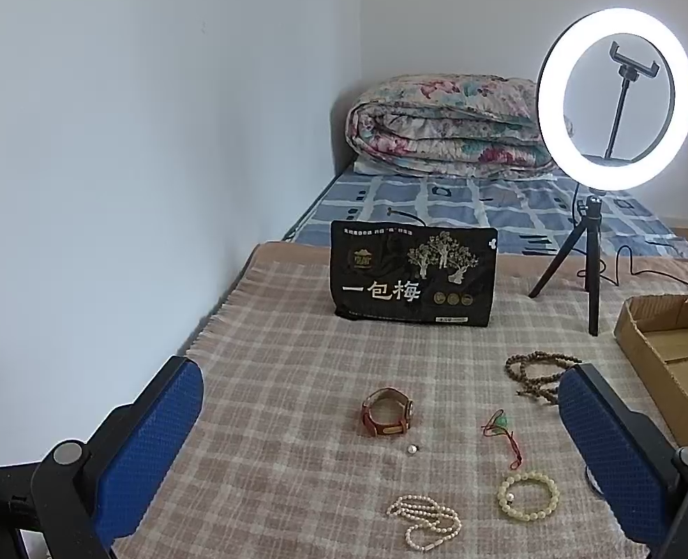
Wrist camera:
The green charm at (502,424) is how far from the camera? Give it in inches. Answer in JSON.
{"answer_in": 17.5}
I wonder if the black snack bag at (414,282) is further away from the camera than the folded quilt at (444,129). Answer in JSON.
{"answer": false}
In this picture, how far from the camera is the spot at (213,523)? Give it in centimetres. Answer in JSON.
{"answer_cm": 35.4}
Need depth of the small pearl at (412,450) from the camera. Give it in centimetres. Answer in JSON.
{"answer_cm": 42.6}
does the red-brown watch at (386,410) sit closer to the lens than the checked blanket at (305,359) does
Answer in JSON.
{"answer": true}
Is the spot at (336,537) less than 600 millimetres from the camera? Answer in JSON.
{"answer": true}
